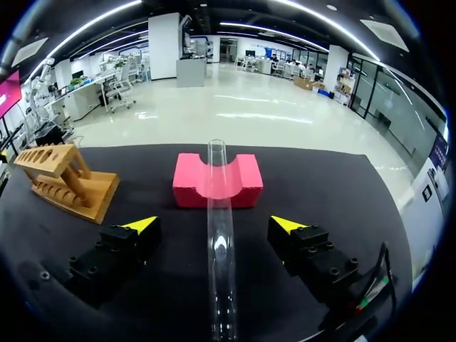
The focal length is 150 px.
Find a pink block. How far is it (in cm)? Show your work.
Location: (192, 189)
Endpoints: (173, 180), (261, 180)
Size in the image = 261 - 173 = 88 px
Real size ≈ 7.8 cm
Distance = focal length * real size / size in the image = 150 * 7.8 / 88 = 13.3 cm
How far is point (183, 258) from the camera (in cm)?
10.9
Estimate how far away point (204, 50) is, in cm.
428.3
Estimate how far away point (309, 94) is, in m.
3.75
